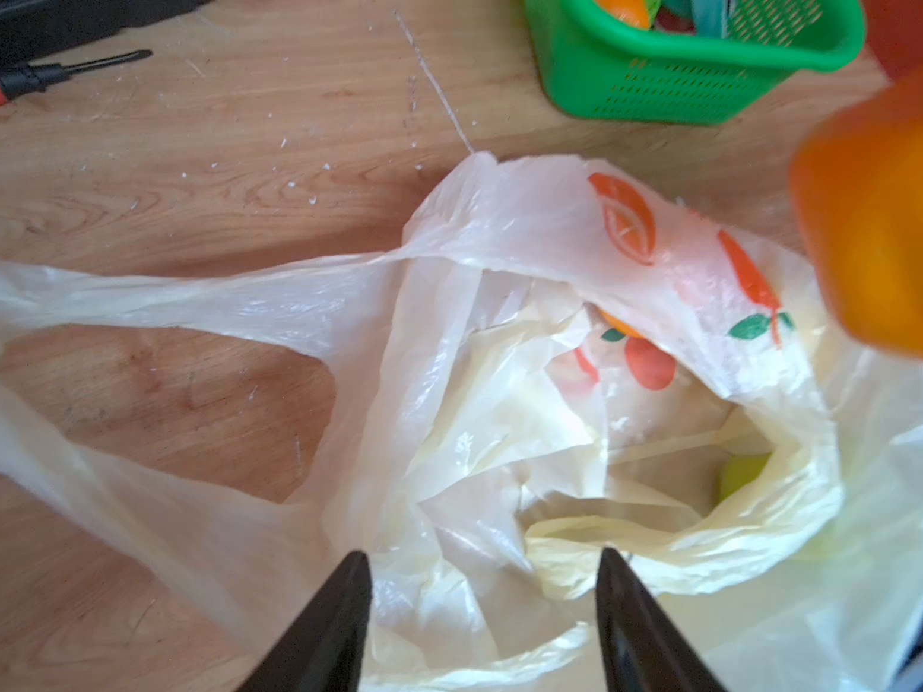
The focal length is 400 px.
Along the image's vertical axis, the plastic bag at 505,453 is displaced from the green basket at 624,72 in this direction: down.
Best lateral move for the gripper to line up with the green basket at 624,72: right.
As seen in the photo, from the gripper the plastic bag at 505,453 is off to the right.
